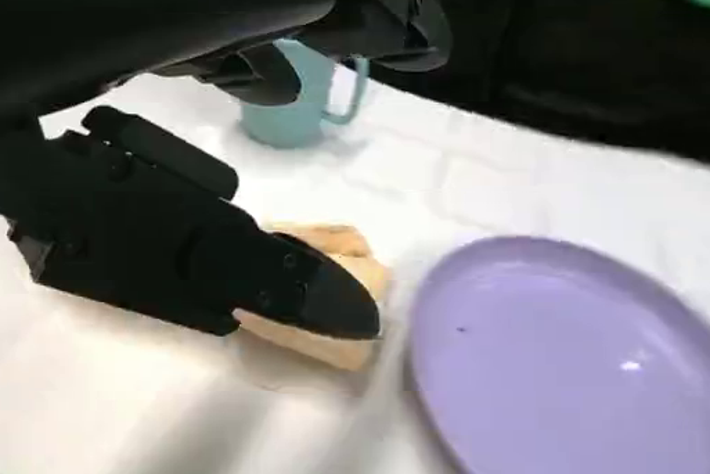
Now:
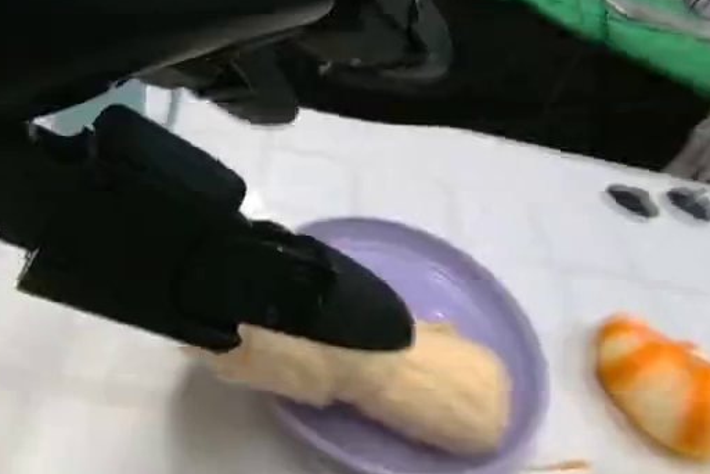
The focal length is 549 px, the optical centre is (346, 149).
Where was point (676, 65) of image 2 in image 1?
out of view
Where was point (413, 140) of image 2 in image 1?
[610, 165]
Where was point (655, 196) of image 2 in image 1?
out of view
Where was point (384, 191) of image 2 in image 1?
[573, 216]
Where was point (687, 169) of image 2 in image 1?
out of view
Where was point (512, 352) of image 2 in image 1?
out of view
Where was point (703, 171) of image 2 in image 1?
out of view
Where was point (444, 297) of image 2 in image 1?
[645, 349]
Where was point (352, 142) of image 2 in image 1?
[538, 158]
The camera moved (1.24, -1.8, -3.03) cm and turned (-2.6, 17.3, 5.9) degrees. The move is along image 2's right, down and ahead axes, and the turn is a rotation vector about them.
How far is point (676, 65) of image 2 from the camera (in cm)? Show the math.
Same point in image 1: out of view, so can't triangulate
Depth by eye ≈ 84.3 cm
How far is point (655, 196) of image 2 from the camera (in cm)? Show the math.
Same point in image 1: out of view, so can't triangulate
Depth by eye ≈ 61.6 cm
